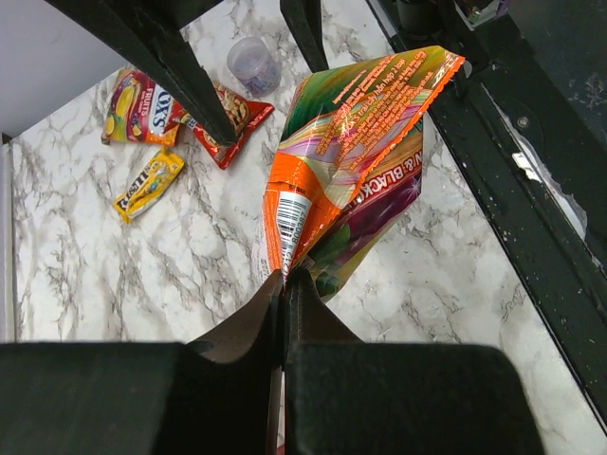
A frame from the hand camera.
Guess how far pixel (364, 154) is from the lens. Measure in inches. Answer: roughly 5.4 in
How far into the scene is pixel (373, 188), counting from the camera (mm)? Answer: roughly 138 mm
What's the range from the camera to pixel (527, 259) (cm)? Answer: roughly 36.8 cm
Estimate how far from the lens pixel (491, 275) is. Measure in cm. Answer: roughly 37.6 cm
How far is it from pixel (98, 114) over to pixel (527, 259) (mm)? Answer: roughly 705 mm
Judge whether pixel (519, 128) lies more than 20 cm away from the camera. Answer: yep
